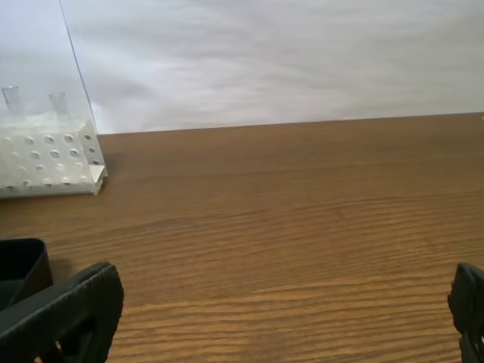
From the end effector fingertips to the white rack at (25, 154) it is 44 centimetres.
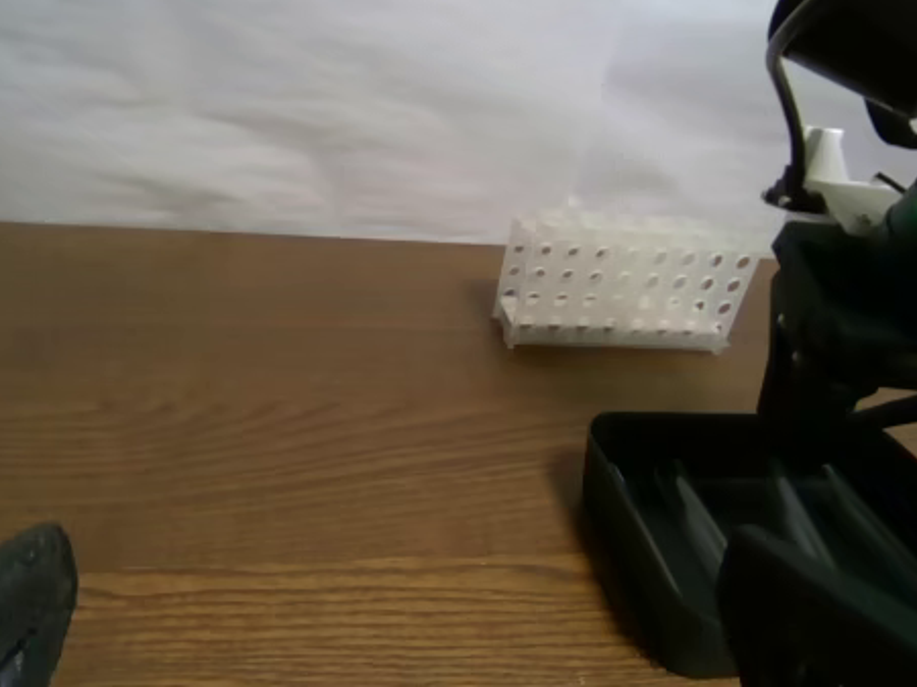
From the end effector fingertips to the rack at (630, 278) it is 43 centimetres.
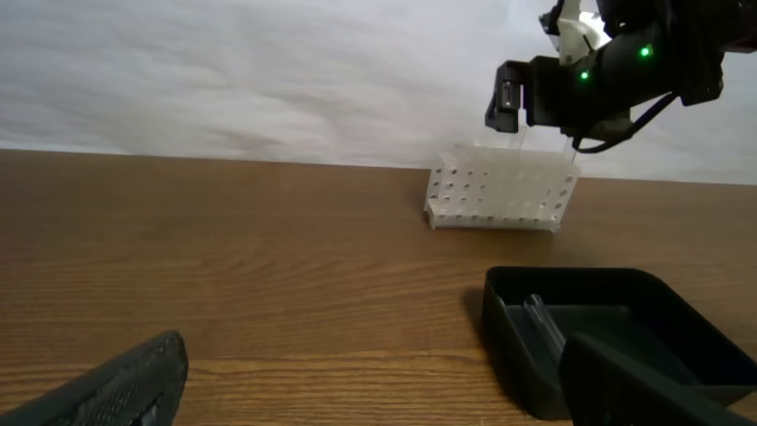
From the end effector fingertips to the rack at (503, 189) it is 43 centimetres.
